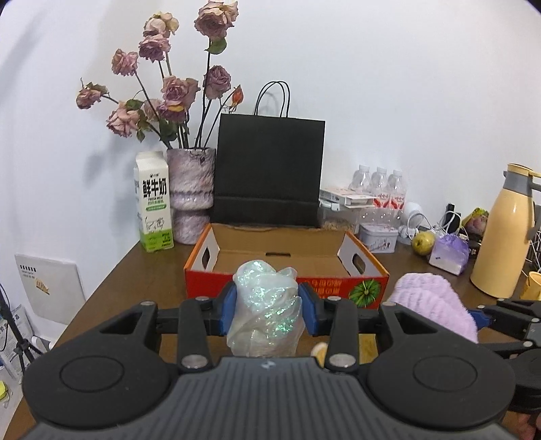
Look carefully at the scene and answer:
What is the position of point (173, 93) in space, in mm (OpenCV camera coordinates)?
(-184, -256, 416)

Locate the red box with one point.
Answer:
[321, 286]

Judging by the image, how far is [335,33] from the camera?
0.574 metres

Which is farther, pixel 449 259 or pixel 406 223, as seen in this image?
pixel 406 223

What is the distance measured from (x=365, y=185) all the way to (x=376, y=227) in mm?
137

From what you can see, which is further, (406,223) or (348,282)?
(406,223)

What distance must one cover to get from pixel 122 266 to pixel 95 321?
0.625ft

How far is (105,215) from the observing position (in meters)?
0.687

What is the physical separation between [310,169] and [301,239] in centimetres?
16.8

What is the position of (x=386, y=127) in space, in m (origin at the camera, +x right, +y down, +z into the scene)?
(0.363, -0.303, 0.677)

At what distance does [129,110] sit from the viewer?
421mm

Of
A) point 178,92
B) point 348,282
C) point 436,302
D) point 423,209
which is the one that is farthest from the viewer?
point 423,209

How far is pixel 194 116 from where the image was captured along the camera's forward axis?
0.629 metres

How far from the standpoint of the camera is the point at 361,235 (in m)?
0.671

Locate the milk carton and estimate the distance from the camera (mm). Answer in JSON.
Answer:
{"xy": [154, 206], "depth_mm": 536}

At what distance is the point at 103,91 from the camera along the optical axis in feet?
1.425

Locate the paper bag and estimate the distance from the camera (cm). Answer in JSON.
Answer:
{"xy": [268, 172], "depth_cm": 58.9}

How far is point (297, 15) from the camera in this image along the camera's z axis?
54.8 cm

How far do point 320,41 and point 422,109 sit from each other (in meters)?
0.398

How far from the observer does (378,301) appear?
1.287 feet
